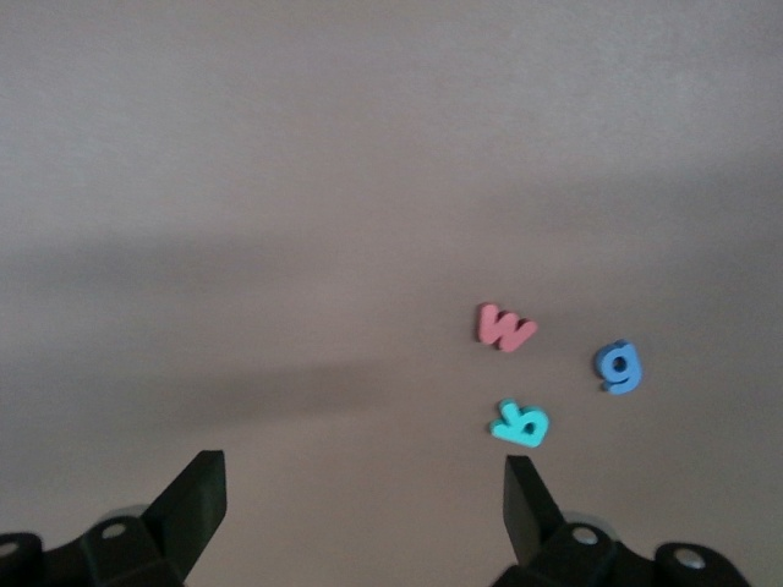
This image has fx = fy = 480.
**Question:** Relative to the gripper, how far over to the left or right is the small blue foam letter @ (618, 366), in millimetres?
**Answer:** 157 right

**Question:** How far in front of the end effector tip, along its axis, is the small blue foam letter @ (618, 366), in millimetres?
**Answer:** 148

